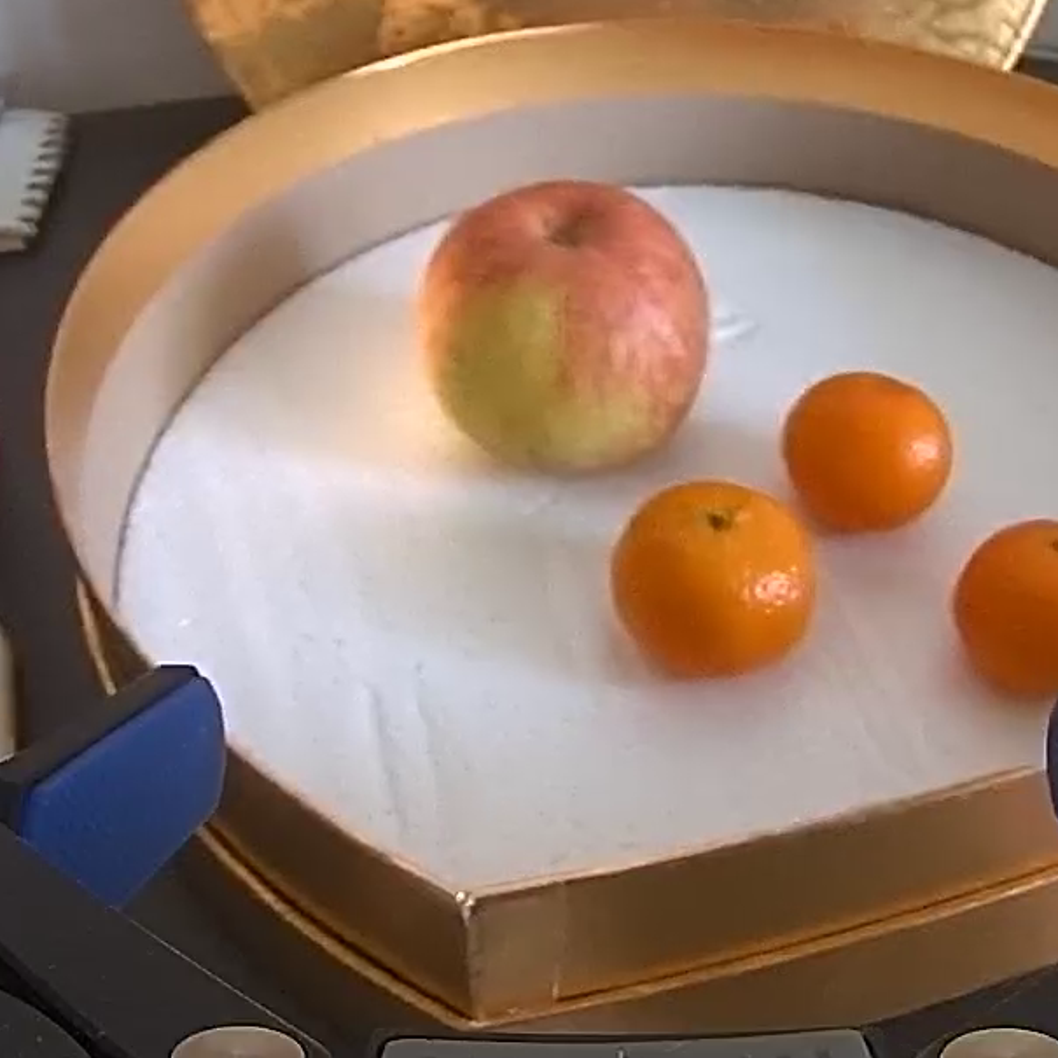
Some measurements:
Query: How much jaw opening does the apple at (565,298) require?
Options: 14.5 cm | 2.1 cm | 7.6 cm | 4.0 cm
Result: 7.6 cm
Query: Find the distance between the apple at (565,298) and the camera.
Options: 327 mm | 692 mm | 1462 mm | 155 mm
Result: 327 mm
